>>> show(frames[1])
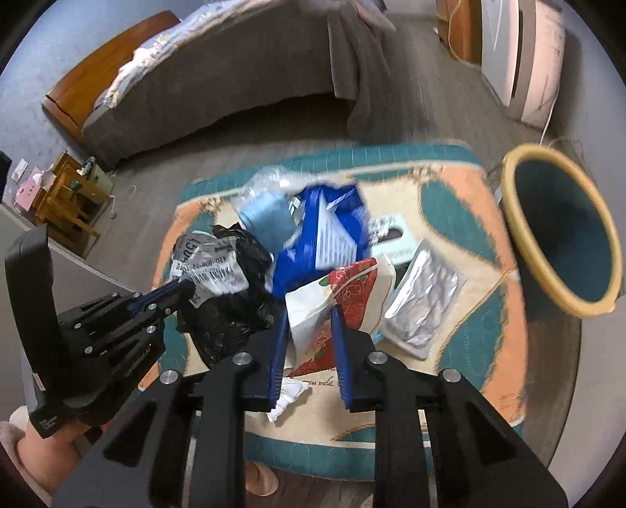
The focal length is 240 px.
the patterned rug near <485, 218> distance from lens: 227 mm
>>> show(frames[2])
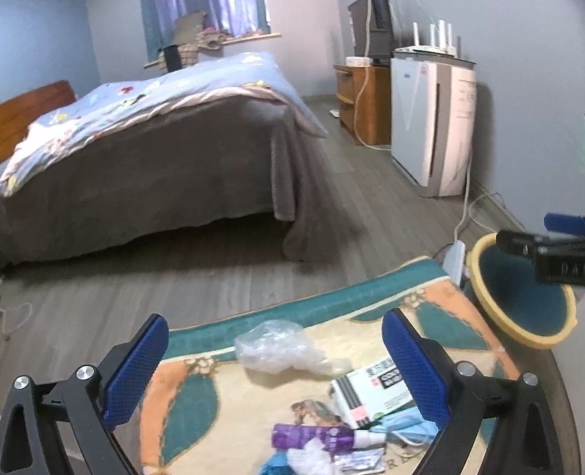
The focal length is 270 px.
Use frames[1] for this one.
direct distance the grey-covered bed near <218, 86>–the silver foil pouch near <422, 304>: 892 mm
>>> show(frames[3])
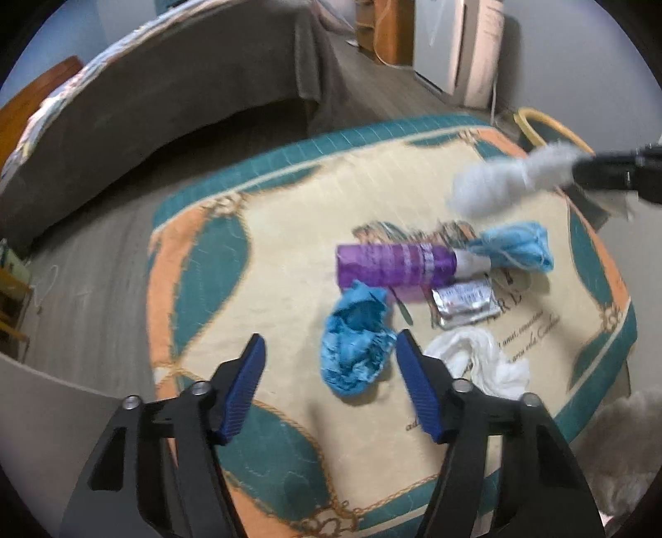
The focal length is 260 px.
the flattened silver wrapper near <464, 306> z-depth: 169 mm
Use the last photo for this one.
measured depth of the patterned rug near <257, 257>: 214 mm
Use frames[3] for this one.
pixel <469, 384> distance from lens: 71 mm
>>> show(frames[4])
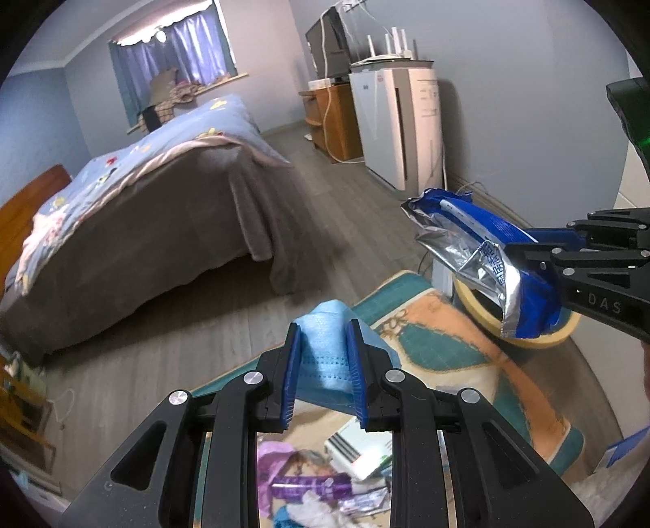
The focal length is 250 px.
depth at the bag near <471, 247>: 164 mm
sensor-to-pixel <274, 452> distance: 228 mm
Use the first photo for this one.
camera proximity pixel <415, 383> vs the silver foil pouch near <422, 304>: pixel <415, 383>
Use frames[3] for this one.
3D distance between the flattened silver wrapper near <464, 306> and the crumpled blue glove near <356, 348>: 89 mm
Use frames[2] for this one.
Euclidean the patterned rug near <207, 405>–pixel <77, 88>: 3323 mm
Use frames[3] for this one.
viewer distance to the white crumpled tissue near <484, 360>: 141 mm
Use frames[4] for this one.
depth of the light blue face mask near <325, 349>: 111 mm
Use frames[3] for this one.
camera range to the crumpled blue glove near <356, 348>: 143 mm
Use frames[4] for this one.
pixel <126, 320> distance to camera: 819 mm
